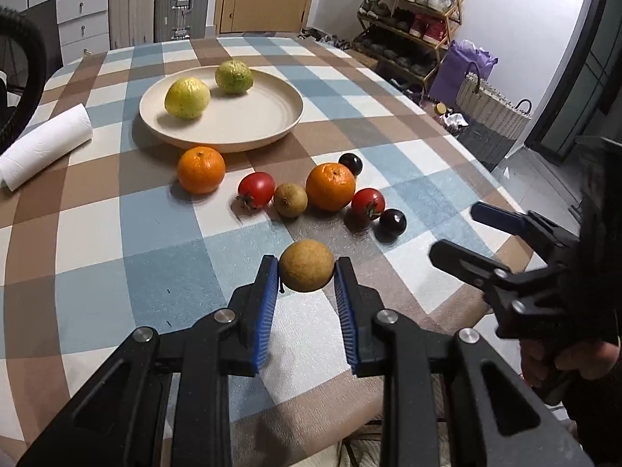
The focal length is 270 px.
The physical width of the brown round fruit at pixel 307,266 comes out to 0.025 meters.
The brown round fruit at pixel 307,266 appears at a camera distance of 0.116 meters.
